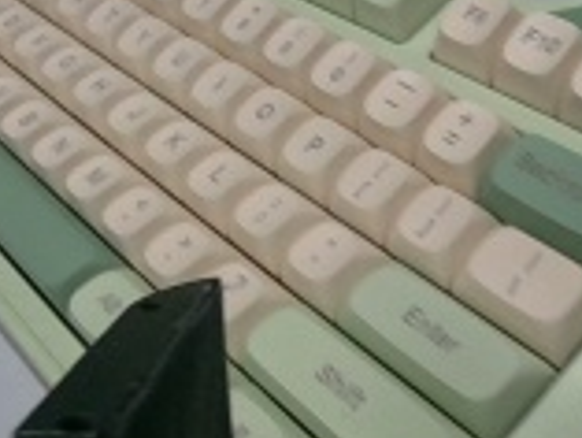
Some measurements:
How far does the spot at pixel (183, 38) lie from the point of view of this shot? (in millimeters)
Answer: Estimated at 227mm.
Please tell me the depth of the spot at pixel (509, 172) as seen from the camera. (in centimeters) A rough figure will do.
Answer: 16cm or so.
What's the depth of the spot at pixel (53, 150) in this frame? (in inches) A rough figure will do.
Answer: 9in from the camera.
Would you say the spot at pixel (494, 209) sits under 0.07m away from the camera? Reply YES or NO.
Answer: NO
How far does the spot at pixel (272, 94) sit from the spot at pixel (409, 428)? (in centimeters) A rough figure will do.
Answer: Somewhere around 10cm.
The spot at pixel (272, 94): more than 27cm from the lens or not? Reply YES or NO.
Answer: NO
